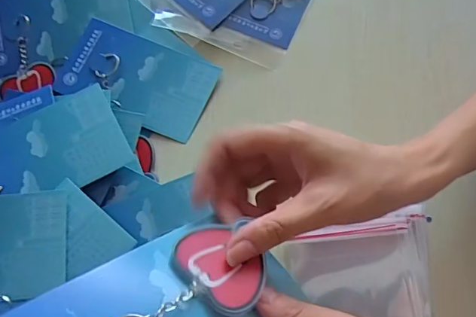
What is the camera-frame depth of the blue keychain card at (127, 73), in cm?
39.8
